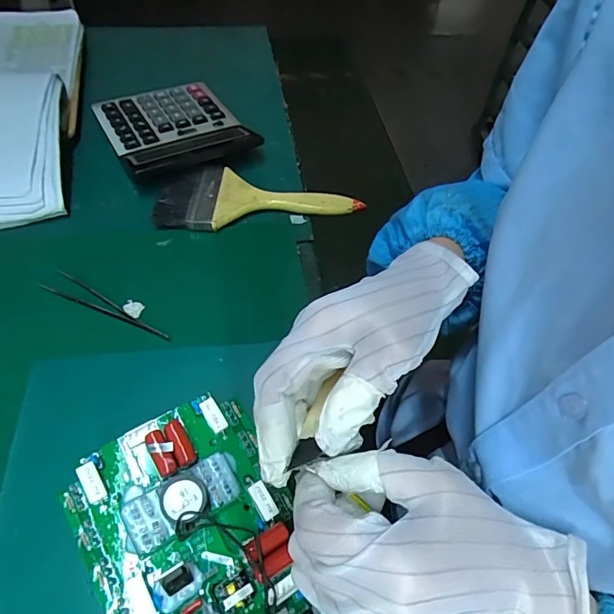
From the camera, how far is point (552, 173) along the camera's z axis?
0.752 ft

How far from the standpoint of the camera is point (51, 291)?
0.400 metres

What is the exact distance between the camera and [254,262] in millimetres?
444

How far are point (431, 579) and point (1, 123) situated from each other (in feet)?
1.775

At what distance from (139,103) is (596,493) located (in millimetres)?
597

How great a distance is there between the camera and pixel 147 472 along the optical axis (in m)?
0.272

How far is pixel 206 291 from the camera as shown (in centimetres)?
41.7

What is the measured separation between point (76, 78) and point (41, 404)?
48.2 cm

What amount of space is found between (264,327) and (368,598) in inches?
9.53

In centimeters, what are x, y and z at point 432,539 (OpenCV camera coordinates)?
(5.2, 9.7, 18.5)

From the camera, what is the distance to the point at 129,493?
0.264 metres

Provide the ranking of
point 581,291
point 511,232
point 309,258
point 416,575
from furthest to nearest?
point 309,258 > point 511,232 > point 581,291 > point 416,575

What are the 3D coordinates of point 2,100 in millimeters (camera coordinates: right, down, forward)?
(-315, -214, 471)

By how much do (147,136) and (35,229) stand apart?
6.36 inches

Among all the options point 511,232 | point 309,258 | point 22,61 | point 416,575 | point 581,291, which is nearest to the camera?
point 416,575

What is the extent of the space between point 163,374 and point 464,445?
23.8 cm

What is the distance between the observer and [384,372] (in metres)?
0.221

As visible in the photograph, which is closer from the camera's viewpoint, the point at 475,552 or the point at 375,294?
the point at 475,552

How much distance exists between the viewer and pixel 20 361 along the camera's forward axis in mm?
414

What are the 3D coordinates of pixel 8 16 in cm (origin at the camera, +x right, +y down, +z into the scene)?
(-42.3, -41.0, 64.8)

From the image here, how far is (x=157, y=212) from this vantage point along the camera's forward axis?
0.450 meters

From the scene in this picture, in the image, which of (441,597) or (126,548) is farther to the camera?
(126,548)
